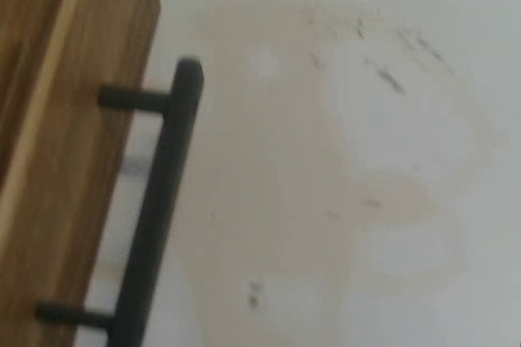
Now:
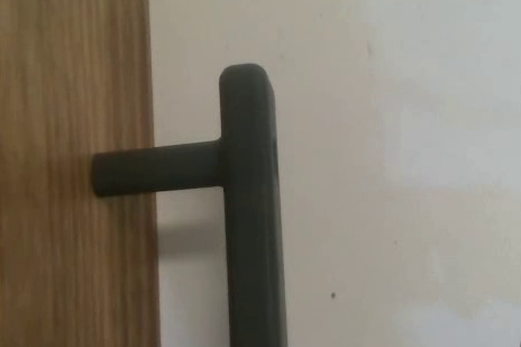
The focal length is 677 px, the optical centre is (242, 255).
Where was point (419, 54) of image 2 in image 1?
[295, 101]
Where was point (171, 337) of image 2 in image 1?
[114, 220]
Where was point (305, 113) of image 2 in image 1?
[226, 117]
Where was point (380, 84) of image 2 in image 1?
[270, 112]
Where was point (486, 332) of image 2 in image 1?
[291, 254]
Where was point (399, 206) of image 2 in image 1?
[263, 177]
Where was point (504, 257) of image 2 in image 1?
[311, 216]
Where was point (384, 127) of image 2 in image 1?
[266, 134]
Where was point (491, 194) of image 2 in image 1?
[313, 182]
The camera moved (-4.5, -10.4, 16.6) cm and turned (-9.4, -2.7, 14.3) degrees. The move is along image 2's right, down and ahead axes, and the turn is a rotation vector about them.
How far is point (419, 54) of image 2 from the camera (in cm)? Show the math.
Match in image 1: (295, 101)
Lens distortion: small
With the camera's turn undone = (295, 101) rotated by (9.4, 2.7, -14.3) degrees = (274, -34)
Disparity in x = 274 - 419 = -145 px
Pixels from centre = 274 - 242 = 32 px
Depth = (focal length · move right - pixels from centre · move ahead) / disparity = (677 · (-4.5) - 32 · 16.6) / (-145) = (-3046.5 - 531.2) / (-145) = -3577.7 / (-145) = 24.7 cm
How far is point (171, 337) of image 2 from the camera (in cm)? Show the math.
Match in image 1: (114, 220)
Lens distortion: small
With the camera's turn undone = (114, 220) rotated by (9.4, 2.7, -14.3) degrees = (126, 138)
Disparity in y = 138 - 337 = -199 px
Pixels from centre = 138 - 255 = -117 px
Depth = (focal length · move down - pixels from centre · move ahead) / disparity = (677 · (-10.4) - (-117) · 16.6) / (-199) = (-7040.8 - (-1942.2)) / (-199) = -5098.6 / (-199) = 25.6 cm
